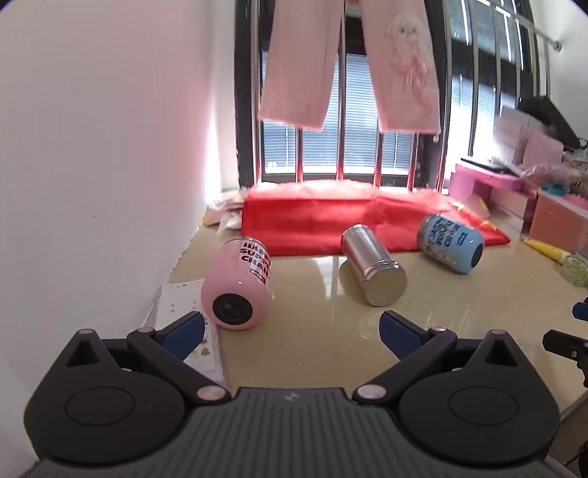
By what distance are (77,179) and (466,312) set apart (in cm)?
49.5

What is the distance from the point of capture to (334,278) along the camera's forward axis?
0.427m

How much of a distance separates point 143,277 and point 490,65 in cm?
130.0

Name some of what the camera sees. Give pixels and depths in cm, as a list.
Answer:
- steel cup [373,270]: 34.4 cm
- pink cup [237,283]: 28.7 cm
- blue cup [451,243]: 41.1 cm

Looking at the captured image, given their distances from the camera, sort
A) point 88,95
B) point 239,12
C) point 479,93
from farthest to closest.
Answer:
point 479,93, point 239,12, point 88,95

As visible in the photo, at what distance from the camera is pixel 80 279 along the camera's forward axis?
7.77 inches

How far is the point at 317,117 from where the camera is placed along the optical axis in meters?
0.676

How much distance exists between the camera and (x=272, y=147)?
0.889m

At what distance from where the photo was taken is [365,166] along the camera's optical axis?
0.893 meters

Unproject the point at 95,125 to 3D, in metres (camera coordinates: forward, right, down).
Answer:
(0.207, -0.199, -0.123)

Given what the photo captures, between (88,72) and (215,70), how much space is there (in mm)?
681

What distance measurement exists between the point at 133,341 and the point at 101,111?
262 mm

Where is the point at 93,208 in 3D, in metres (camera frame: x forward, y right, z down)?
(0.222, -0.198, -0.038)

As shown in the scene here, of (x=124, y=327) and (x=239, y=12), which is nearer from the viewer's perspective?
(x=124, y=327)

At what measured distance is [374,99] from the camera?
76.6 cm

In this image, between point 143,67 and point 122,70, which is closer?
point 122,70

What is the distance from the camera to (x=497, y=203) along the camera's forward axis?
0.723 metres

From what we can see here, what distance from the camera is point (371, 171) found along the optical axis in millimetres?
890
